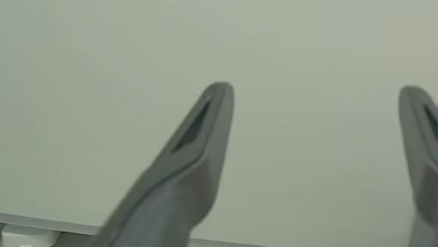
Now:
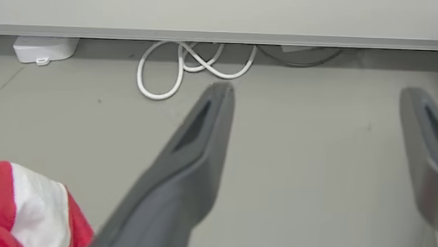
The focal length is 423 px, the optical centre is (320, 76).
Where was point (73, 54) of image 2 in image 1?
[55, 244]
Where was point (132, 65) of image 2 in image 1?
out of view
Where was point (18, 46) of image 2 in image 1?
[5, 232]
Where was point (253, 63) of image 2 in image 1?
out of view
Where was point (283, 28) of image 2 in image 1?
[257, 240]
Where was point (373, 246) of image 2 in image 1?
out of view
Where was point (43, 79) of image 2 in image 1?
out of view
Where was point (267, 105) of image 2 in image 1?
out of view
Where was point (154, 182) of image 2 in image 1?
on the gripper
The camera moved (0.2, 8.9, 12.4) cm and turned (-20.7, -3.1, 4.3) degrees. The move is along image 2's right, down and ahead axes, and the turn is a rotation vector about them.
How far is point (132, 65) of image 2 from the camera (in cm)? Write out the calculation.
Match in image 1: out of view, so can't triangulate
Estimated depth ≈ 73.6 cm
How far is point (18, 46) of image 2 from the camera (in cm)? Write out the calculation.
Match in image 1: (5, 232)
Lens distortion: too large to triangulate
Estimated depth ≈ 72.2 cm
